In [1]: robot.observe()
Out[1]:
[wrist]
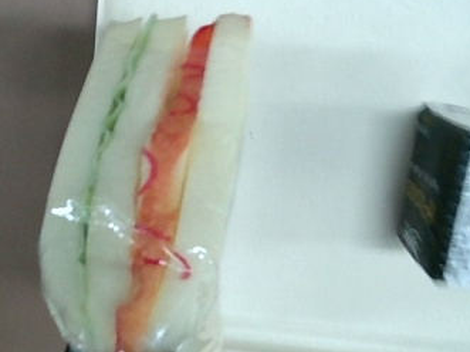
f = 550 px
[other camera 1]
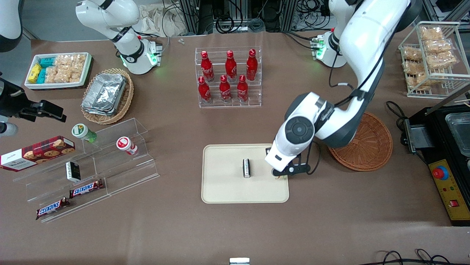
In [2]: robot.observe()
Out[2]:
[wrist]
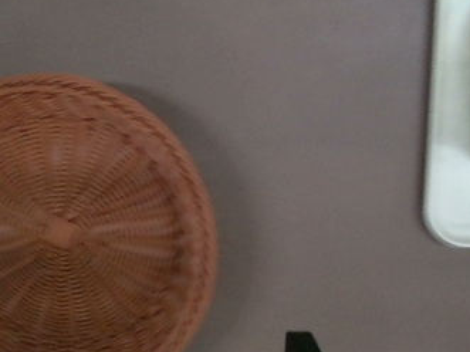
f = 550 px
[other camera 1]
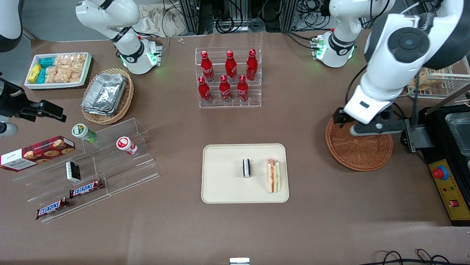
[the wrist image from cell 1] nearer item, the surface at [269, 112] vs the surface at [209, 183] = The surface at [209, 183].
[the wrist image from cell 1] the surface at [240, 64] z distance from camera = 16 cm.
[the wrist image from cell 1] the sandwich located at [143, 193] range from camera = 13 cm.
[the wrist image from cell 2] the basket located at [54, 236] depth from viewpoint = 51 cm.
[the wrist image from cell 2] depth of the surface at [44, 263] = 52 cm.
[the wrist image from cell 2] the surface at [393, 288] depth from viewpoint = 51 cm.
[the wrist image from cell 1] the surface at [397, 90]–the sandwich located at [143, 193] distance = 20 cm.
